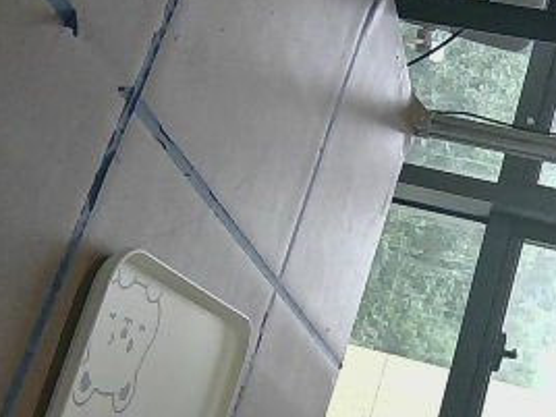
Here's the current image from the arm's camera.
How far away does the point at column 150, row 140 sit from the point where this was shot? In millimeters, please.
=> The camera is 651mm from the point at column 150, row 140.
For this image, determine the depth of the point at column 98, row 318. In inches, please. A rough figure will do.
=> Estimated at 25in.
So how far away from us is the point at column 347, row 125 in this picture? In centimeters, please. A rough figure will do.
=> Its depth is about 110cm.
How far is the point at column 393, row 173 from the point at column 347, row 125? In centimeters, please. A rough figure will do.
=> roughly 31cm
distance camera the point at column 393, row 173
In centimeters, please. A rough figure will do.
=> It's roughly 139cm from the lens.
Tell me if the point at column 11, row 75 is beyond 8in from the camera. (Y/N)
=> Y
